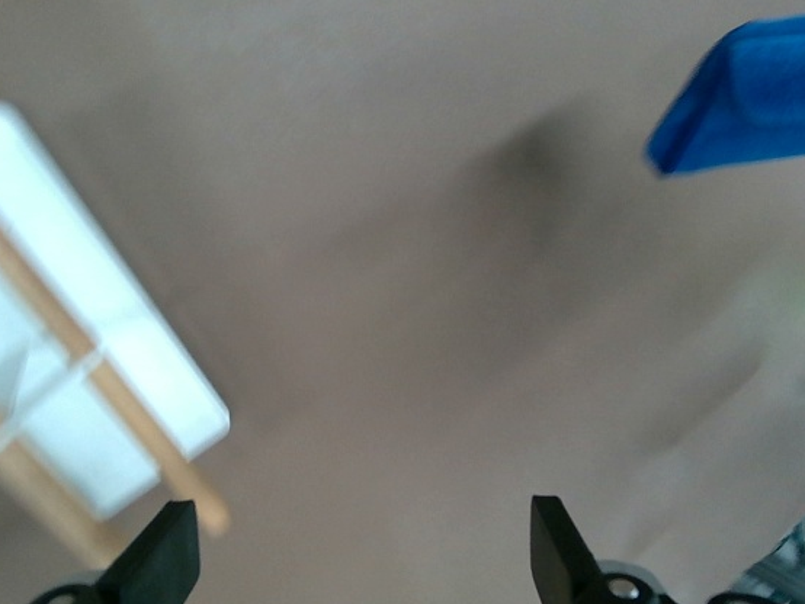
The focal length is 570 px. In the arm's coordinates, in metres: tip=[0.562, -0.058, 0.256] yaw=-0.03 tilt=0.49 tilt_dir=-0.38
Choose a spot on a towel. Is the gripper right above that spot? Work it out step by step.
Towel: at (773, 93)
Going straight down, the gripper lands at: (217, 305)
Offset right in the image ≈ 0.329 m
Offset up in the image ≈ 0.134 m
Image right, in the arm's axes = (cos(yaw), sin(yaw)) = (cos(-0.03), sin(-0.03)) = (1.000, -0.030)
Image up, in the arm's axes = (-sin(yaw), cos(yaw)) = (0.030, 1.000)
Move = offset right × image right + offset up × image up = 0.329 × (1.000, -0.030) + 0.134 × (0.030, 1.000) = (0.333, 0.124) m
New position = tip + move = (0.562, -0.058) + (0.333, 0.124) = (0.895, 0.066) m
Distance to move = √(0.333² + 0.124²) = 0.355 m
Lined up (within 0.02 m)? 0.355 ≥ 0.02, so no
